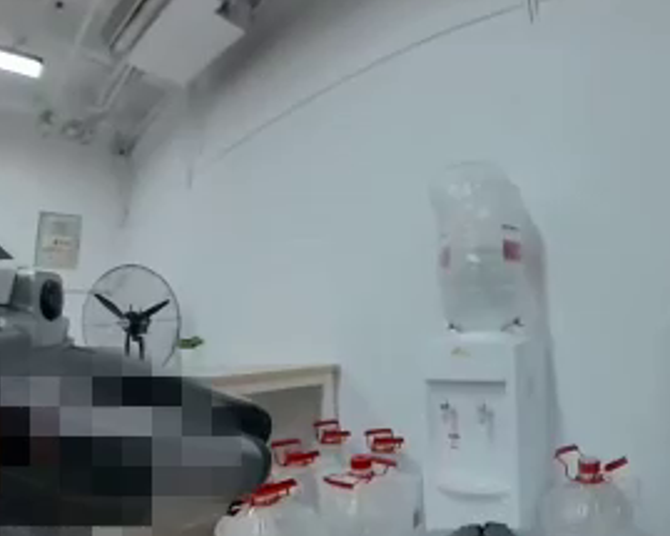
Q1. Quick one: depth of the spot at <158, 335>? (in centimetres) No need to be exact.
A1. ~269 centimetres.

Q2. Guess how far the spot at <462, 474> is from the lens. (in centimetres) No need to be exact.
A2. ~84 centimetres.

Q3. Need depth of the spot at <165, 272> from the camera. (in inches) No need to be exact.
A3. ~121 inches.

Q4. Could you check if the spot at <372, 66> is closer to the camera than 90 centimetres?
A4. No.

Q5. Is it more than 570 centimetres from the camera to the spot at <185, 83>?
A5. No.

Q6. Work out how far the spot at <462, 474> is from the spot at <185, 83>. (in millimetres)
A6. ~3195 millimetres.

